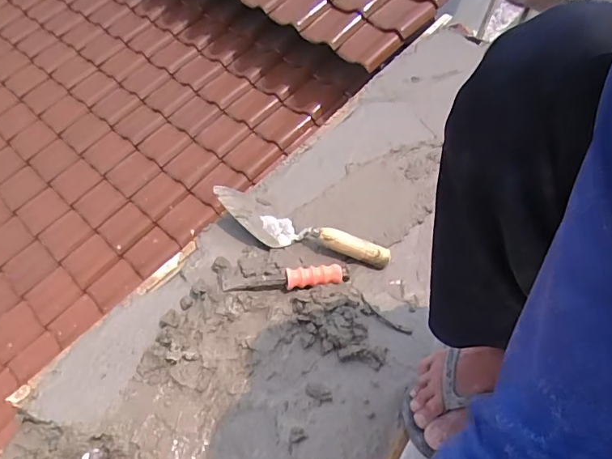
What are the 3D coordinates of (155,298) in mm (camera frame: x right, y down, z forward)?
(-232, 106, 710)

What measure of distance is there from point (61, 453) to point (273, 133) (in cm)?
214.8

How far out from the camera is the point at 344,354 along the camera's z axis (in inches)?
26.37

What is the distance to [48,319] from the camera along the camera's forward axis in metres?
2.291

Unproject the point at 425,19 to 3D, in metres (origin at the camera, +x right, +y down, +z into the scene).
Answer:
(0.641, -1.127, 2.499)

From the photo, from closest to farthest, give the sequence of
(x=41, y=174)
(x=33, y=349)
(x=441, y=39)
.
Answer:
1. (x=441, y=39)
2. (x=33, y=349)
3. (x=41, y=174)

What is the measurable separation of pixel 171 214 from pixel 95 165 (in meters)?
0.547

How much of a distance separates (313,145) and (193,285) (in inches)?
16.38

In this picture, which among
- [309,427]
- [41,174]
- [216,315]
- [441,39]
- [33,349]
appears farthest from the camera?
[41,174]

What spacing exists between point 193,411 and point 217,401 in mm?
33

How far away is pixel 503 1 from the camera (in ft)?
5.527

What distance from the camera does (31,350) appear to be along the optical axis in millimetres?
2222

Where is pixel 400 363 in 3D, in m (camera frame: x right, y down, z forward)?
(0.134, 0.191, 0.664)

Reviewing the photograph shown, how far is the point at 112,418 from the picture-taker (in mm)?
594

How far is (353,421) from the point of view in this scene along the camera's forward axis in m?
0.620

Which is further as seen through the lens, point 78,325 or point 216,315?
point 78,325

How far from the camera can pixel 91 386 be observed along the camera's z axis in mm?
614

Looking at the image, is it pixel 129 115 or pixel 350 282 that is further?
pixel 129 115

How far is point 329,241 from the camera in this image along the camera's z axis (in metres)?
0.778

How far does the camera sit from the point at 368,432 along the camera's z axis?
613 mm

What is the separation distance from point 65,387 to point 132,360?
0.087 metres

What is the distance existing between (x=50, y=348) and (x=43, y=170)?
985 mm

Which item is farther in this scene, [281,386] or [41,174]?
[41,174]
